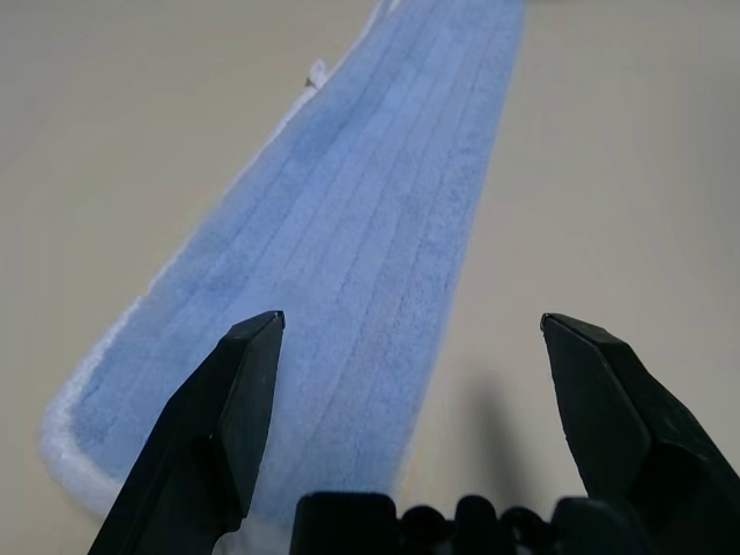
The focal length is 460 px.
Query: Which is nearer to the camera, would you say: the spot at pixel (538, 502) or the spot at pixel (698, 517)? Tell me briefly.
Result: The spot at pixel (698, 517) is nearer the lens.
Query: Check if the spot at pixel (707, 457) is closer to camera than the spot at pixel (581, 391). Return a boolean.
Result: True
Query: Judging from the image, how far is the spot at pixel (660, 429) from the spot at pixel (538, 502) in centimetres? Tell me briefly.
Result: Just about 7.8 cm.
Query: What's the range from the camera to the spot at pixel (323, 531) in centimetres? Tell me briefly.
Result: About 6.2 cm.
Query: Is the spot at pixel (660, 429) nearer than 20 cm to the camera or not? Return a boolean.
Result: True
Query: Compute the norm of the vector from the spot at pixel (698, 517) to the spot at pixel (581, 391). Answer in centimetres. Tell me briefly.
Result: Just about 3.2 cm.
